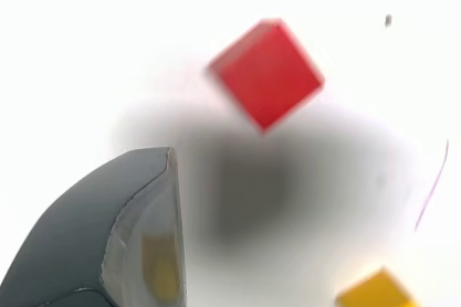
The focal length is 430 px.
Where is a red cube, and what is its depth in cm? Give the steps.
Pixel: (264, 70)
Opposite edges: (240, 38), (295, 106)
Span in pixels = sqrt((295 - 240)**2 + (106 - 38)**2) = 87 px
Actual span ~ 4.7 cm
Depth = focal length * actual span / span in pixels = 430 * 4.7 / 87 = 23.2 cm
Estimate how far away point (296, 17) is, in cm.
24.1
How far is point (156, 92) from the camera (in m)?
0.254
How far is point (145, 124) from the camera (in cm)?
26.0
